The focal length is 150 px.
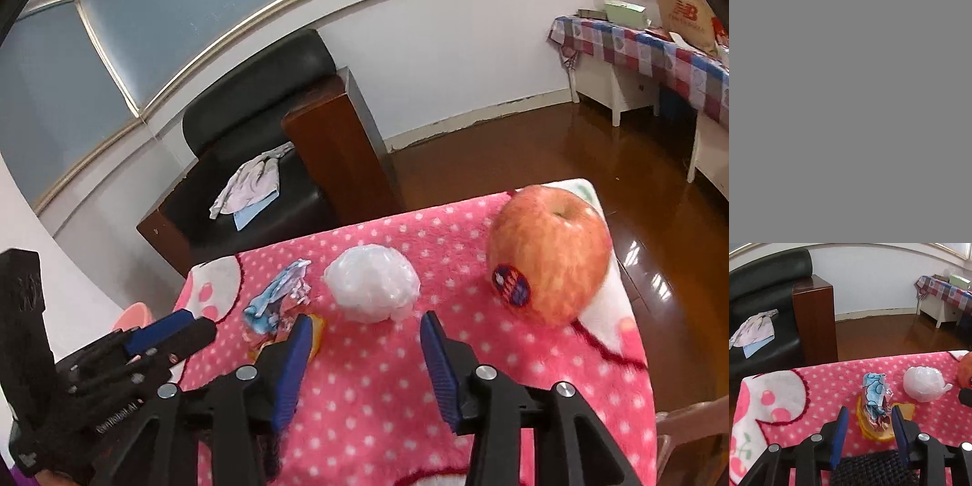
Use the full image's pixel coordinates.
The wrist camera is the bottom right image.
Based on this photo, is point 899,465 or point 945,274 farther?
point 945,274

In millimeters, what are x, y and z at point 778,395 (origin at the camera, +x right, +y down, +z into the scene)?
(-122, 50, 224)

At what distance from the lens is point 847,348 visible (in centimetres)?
116.2

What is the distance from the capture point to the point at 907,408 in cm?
17.8

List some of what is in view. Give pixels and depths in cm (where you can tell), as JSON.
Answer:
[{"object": "orange peel", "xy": [883, 433], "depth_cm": 15.4}, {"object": "crumpled blue wrapper", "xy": [875, 396], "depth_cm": 17.0}, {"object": "black armchair", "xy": [760, 307], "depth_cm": 84.7}, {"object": "black mesh sleeve", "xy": [872, 481]}, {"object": "white plastic ball", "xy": [922, 384], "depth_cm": 18.0}, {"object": "pink dotted tablecloth", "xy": [829, 383], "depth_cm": 23.8}]

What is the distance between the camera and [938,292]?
118.1cm

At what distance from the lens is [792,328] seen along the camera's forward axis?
699 mm

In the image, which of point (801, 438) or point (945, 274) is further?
point (945, 274)

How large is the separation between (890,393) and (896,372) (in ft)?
0.236

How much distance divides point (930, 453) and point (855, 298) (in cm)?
149.7

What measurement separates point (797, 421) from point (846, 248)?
136.2 centimetres

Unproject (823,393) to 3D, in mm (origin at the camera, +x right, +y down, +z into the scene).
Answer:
(-43, 45, 226)

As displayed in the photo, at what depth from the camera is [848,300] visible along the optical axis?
4.503 feet

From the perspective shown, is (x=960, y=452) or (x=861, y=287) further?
(x=861, y=287)

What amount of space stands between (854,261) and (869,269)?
0.553ft

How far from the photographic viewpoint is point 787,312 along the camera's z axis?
2.919 ft

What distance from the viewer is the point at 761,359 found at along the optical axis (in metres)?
0.585

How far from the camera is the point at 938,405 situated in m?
0.199
